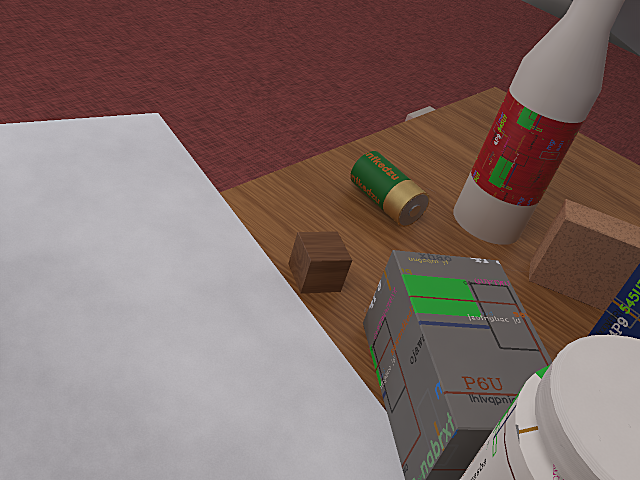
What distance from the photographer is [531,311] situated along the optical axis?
485 millimetres

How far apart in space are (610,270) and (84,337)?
0.365 metres

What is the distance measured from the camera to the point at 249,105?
243.1 centimetres

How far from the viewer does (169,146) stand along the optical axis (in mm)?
534

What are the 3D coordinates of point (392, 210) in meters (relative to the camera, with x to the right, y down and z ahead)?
(0.056, -0.023, 0.516)

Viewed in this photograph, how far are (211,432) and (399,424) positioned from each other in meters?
0.100

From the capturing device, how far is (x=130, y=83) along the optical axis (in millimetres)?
2337

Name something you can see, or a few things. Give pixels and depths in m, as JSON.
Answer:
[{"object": "battery", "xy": [389, 188], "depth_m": 0.518}]

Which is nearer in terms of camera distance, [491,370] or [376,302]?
[491,370]

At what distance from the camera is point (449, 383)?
0.318 metres

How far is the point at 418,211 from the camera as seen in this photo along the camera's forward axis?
52.3 cm

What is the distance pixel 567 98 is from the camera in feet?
1.522

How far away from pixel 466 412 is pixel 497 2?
456.3cm

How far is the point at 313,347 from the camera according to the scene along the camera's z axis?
1.321 ft

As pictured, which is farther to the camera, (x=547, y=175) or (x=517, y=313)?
(x=547, y=175)

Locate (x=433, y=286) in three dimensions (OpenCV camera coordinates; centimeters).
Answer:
(6.4, 2.6, 37.3)

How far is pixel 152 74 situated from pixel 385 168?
6.847 ft

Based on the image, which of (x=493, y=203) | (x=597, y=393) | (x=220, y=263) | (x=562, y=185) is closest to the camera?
(x=597, y=393)
